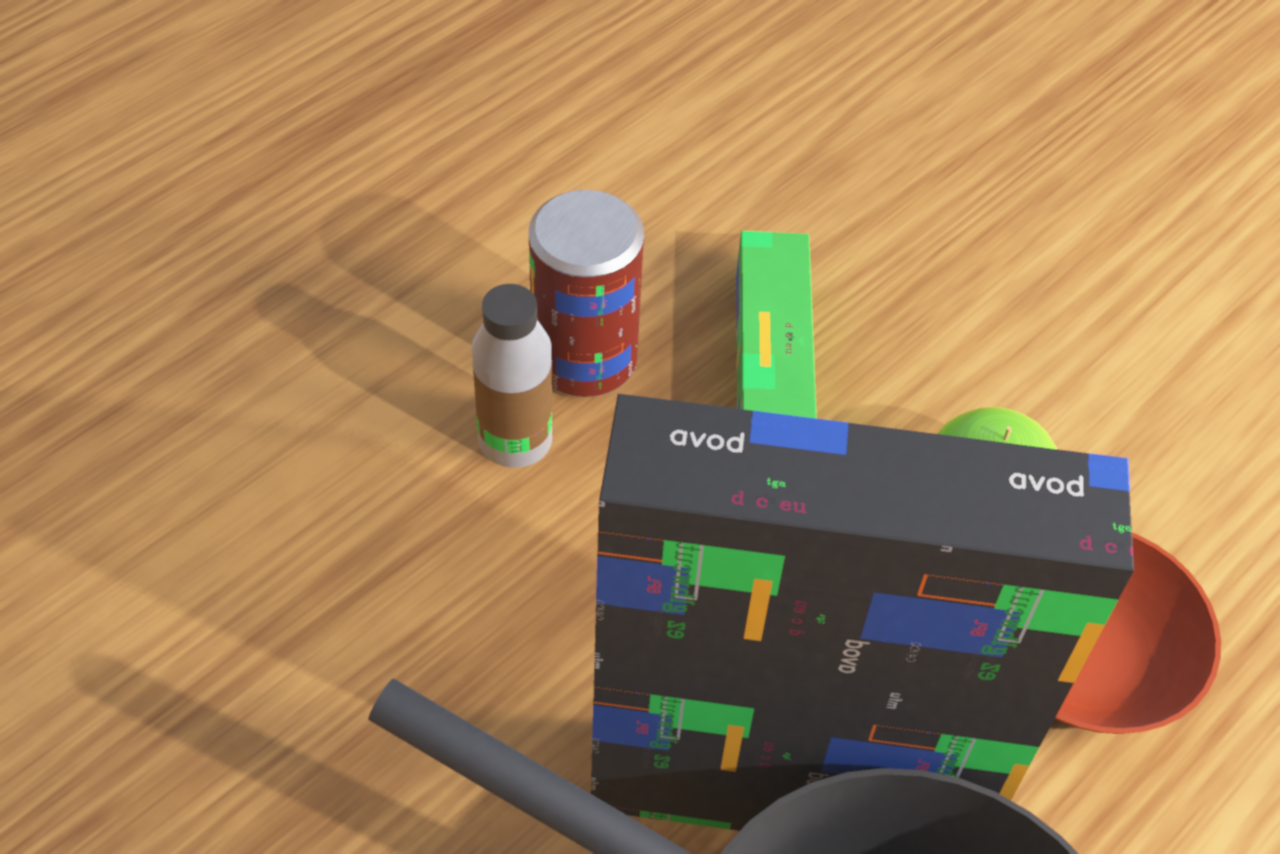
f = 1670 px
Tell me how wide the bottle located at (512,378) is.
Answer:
Around 43 mm.
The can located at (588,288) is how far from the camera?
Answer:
Around 942 mm.
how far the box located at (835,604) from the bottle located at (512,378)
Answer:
Around 312 mm.
